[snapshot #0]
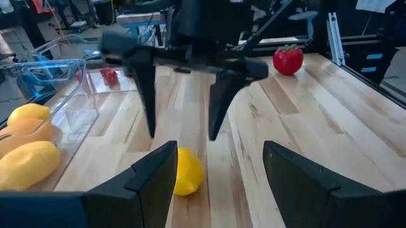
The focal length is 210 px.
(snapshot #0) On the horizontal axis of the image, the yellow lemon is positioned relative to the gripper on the left.
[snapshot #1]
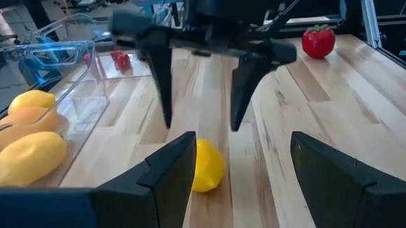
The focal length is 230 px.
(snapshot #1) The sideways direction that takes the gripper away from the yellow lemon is right.
